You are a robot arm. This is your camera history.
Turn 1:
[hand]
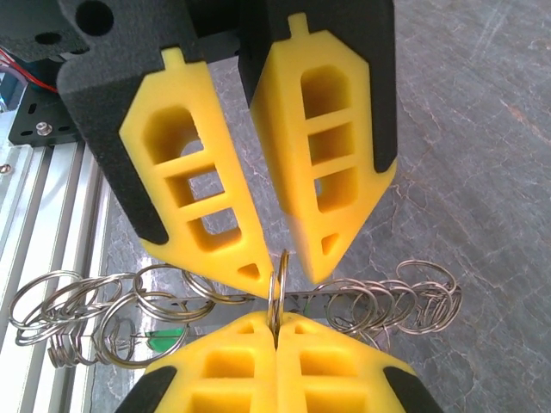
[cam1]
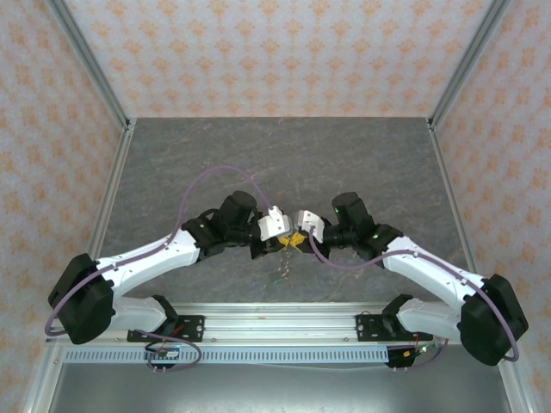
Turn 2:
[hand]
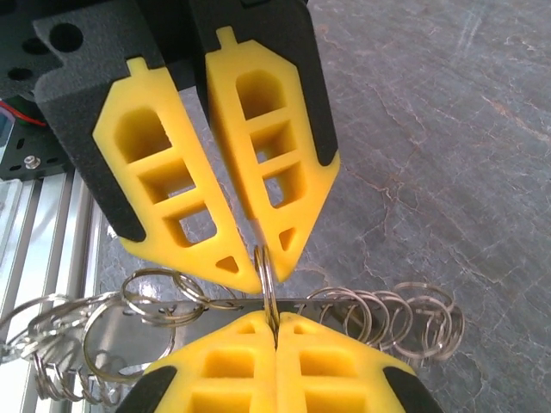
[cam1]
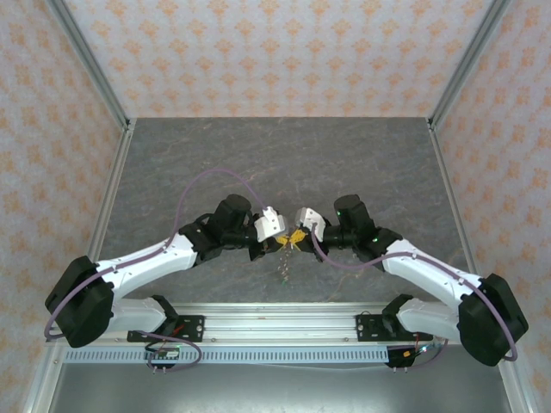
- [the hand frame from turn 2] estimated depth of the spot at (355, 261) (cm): 25.3
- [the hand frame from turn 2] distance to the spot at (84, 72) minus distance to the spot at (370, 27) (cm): -36.9
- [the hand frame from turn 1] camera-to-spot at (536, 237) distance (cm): 26.1
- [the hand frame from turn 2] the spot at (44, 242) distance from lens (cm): 28.4
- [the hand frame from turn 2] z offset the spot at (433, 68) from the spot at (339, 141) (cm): 5.6
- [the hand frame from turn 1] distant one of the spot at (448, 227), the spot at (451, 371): spot at (448, 227)
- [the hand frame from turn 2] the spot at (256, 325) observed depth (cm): 8.2
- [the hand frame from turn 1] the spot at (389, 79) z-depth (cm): 7.5
